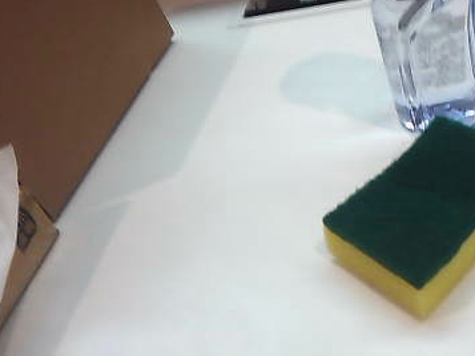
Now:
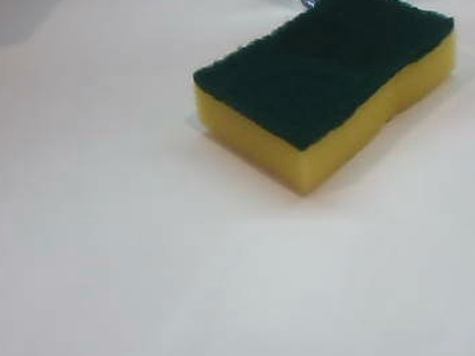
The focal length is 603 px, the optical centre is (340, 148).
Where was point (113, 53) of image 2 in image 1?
[248, 183]
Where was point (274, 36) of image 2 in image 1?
[384, 176]
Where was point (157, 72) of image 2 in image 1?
[286, 200]
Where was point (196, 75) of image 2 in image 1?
[324, 218]
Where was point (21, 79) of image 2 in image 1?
[179, 211]
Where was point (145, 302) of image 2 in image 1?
out of view
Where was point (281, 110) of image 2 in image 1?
[397, 250]
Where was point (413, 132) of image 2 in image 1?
out of view
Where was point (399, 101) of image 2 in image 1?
out of view
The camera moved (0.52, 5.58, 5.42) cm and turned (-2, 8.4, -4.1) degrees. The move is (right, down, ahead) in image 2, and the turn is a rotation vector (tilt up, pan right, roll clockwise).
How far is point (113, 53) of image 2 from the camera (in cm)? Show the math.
Match in image 1: (248, 183)
Lens distortion: small
With the camera's turn undone = (248, 183) rotated by (2, -8.4, 4.1) degrees = (153, 153)
Parallax in y = 153 − 53 = 100 px
Pixels from centre = 153 − 148 = 5 px
Depth = (focal length × move down − pixels from centre × move ahead) / parallax = (603 × 5.58 − 5 × 5.42) / 100 = (3364.74 − 27.1) / 100 = 3337.64 / 100 = 33.4 cm
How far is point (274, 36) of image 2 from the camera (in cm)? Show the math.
Match in image 1: (384, 176)
Lens distortion: small
With the camera's turn undone = (384, 176) rotated by (2, -8.4, 4.1) degrees = (294, 155)
Parallax in y = 155 − 36 = 119 px
Pixels from centre = 155 − 148 = 7 px
Depth = (focal length × move down − pixels from centre × move ahead) / parallax = (603 × 5.58 − 7 × 5.42) / 119 = (3364.74 − 37.94) / 119 = 3326.8 / 119 = 28.0 cm
